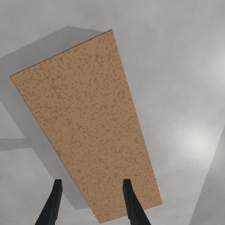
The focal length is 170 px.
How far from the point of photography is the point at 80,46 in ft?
0.532

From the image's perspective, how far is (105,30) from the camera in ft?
0.636

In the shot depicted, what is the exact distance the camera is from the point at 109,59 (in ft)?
0.558

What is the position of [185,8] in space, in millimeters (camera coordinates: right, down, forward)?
(71, -101, 202)

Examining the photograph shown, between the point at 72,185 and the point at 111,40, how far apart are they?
21.1 cm

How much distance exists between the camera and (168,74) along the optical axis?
221 mm

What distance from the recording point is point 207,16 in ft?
0.684

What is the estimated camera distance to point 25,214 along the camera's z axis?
258 millimetres

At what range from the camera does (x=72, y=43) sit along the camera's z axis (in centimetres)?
19.2

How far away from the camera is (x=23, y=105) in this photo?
20.2 cm

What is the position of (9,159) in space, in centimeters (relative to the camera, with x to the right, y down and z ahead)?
(-14.9, 6.9, 22.1)
